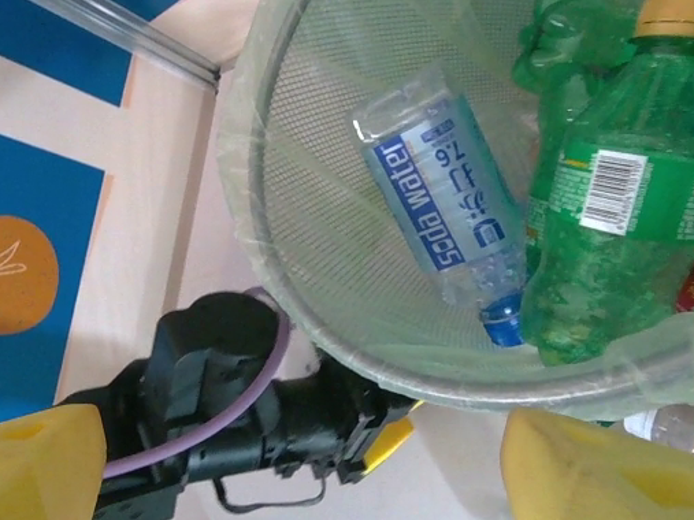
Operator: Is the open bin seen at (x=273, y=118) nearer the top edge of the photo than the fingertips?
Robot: yes
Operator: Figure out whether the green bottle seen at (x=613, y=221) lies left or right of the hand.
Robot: right
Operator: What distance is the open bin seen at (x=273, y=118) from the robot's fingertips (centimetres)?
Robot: 22.1
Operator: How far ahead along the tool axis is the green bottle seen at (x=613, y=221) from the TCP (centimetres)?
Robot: 12.5
